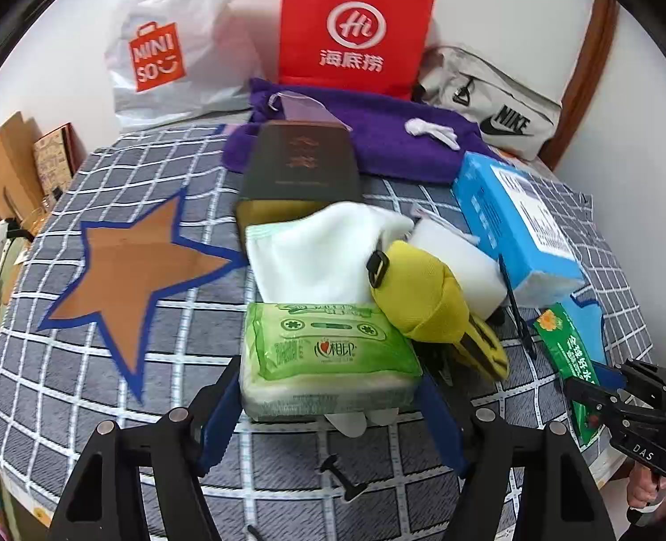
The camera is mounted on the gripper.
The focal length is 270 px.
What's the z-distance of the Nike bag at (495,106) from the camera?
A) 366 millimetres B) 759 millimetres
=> A) 366 millimetres
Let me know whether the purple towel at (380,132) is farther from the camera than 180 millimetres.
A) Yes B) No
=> A) Yes
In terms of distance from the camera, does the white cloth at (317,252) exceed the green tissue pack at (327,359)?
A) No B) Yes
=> B) Yes
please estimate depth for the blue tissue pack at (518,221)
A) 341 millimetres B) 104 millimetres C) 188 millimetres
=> C) 188 millimetres
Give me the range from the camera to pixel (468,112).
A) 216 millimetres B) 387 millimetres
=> B) 387 millimetres
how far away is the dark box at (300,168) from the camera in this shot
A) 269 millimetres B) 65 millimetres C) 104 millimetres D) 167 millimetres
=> D) 167 millimetres
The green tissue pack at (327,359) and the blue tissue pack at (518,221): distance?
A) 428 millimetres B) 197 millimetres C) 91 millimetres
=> B) 197 millimetres
